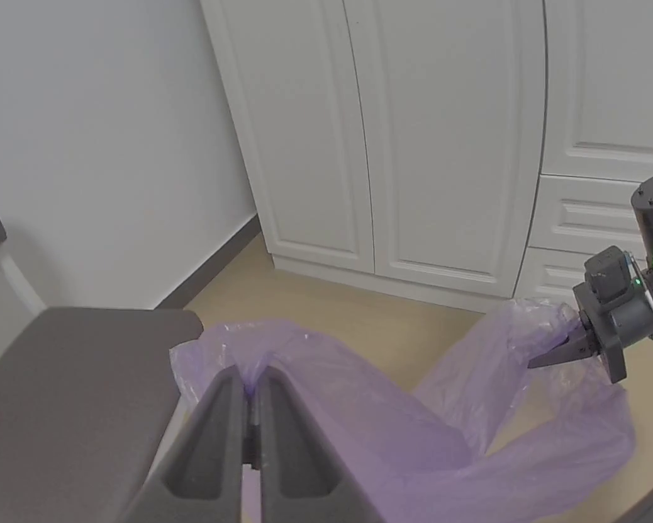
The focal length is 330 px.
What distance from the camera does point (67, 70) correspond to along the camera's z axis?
1.799 feet

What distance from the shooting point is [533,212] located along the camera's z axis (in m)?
0.716

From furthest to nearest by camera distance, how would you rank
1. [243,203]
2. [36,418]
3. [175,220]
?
[243,203]
[175,220]
[36,418]

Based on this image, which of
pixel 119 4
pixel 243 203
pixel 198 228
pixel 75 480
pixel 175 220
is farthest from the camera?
pixel 243 203

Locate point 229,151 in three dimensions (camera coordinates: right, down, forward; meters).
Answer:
(-0.371, -0.427, 1.184)

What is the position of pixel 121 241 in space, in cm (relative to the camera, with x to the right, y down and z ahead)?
(-59.1, -4.4, 82.5)

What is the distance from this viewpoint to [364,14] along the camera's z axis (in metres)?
0.576

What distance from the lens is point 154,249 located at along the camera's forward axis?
94.6 centimetres

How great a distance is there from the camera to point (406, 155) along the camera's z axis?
75.9 centimetres

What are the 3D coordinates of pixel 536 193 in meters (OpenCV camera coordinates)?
(0.478, -0.132, 0.685)

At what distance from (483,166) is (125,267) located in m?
0.991

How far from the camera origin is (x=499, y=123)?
0.628 m

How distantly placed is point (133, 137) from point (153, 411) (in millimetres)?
786

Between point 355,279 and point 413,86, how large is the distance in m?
0.631

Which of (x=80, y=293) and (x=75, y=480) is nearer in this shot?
(x=75, y=480)

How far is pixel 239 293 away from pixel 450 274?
700 millimetres

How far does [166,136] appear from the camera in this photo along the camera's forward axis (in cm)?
89.4

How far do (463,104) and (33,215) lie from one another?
1.020m

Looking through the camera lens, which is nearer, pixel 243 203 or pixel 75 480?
pixel 75 480

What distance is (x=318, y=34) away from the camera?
638 millimetres

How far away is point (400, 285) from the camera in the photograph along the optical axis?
1036 mm

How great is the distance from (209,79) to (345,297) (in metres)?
0.908

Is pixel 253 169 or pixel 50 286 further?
pixel 253 169
